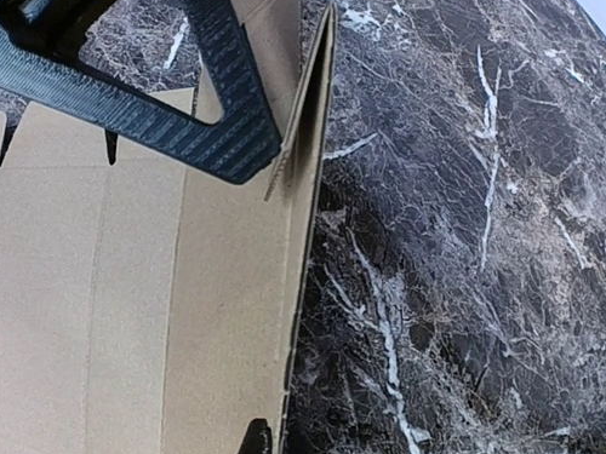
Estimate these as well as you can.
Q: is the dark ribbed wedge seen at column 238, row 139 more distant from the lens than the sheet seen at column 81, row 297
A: Nope
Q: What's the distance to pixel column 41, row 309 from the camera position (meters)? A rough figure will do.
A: 0.20 m
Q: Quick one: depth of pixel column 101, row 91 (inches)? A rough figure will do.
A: 3 in
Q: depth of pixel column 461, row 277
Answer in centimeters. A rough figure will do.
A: 24 cm
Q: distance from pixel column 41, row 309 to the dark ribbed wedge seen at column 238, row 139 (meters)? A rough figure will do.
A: 0.19 m
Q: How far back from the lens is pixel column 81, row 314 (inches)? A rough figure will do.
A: 8 in
